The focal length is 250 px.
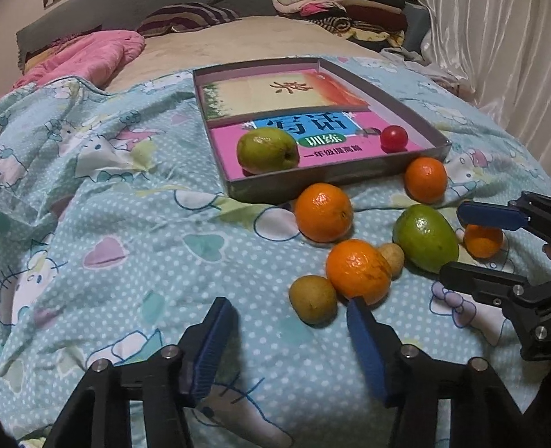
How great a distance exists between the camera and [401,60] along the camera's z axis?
1.154 m

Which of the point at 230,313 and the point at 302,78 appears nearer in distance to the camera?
the point at 230,313

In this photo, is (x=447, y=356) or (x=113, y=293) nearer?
(x=447, y=356)

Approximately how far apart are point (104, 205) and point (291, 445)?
0.618 feet

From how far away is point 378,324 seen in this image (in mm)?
89

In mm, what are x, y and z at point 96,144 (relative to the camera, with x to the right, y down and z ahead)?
(-178, -81, 195)

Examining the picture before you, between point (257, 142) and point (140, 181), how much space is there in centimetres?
11.8

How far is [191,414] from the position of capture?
92 millimetres

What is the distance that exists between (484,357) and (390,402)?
0.119 m

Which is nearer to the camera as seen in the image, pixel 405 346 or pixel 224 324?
pixel 405 346

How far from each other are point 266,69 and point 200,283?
37.5 cm

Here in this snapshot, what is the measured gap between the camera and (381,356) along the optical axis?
2.80 inches

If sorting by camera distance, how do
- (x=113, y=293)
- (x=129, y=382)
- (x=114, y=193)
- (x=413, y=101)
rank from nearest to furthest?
(x=129, y=382) → (x=113, y=293) → (x=114, y=193) → (x=413, y=101)

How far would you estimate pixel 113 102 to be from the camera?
0.338m

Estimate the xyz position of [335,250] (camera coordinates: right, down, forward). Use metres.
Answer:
(0.034, 0.015, 0.141)

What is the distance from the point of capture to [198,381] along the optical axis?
0.065m

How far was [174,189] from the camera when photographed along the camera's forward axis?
161 millimetres

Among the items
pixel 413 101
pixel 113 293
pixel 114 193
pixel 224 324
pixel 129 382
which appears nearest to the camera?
pixel 129 382

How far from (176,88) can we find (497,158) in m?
0.480

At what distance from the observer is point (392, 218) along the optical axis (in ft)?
0.581

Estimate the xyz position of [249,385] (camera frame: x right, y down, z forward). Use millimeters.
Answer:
(-14, 77, 102)

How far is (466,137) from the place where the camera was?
0.907 ft

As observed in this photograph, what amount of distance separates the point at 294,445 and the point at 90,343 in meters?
0.134
